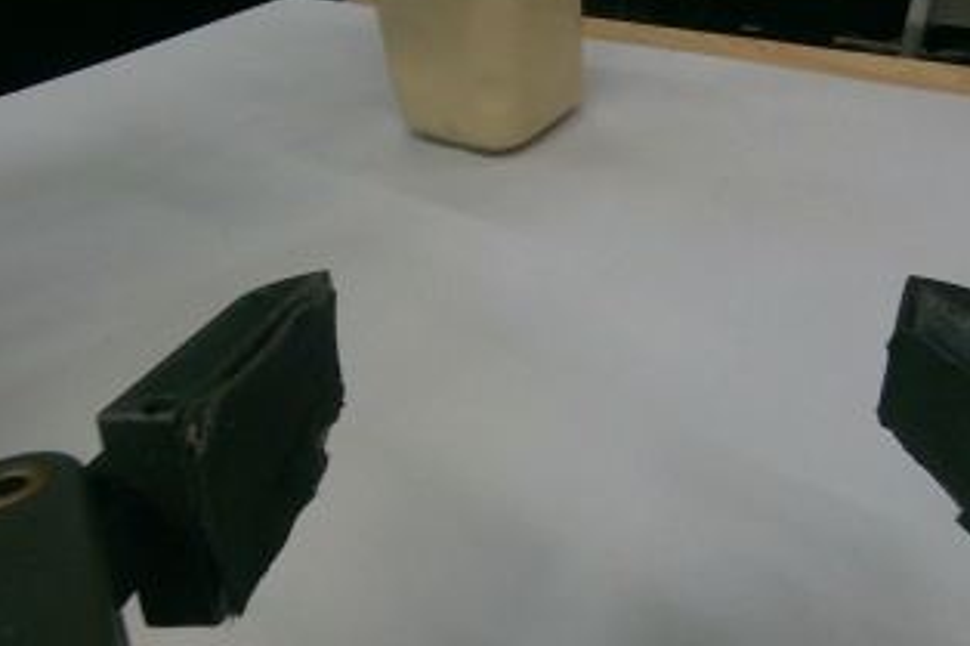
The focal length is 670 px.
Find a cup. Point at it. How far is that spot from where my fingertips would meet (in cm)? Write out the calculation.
Where the fingertips would meet: at (595, 313), depth ≈ 11.2 cm
Cup: at (486, 23), depth ≈ 29.7 cm
Forward = object depth - fingertip depth = 29.7 - 11.2 = 18.5 cm
Right of the fingertips ≈ -3.4 cm
Down from the fingertips ≈ -11.8 cm
Distance = sqrt(forward^2 + right^2 + down^2) = sqrt(18.5^2 + (-3.4)^2 + (-11.8)^2) = 22.2 cm
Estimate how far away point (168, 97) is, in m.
0.449
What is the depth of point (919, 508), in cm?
17.1
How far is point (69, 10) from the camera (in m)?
0.770
